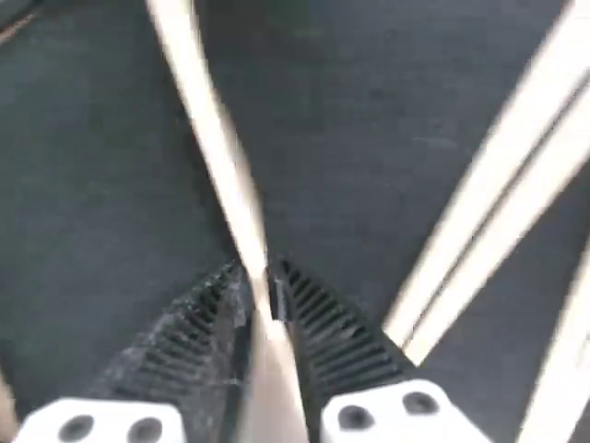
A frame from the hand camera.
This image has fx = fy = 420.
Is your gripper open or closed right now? Closed, or nearly so
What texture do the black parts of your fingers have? Ridged, with parallel ribs
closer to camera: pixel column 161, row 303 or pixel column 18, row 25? pixel column 18, row 25
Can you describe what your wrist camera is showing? I see several long, pale sticks that look like wooden chopsticks against a dark surface. My black and white gripper fingers come in from the bottom, with one of the pale pieces running between them. The picture is somewhat blurry.
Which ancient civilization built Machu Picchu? The Inca
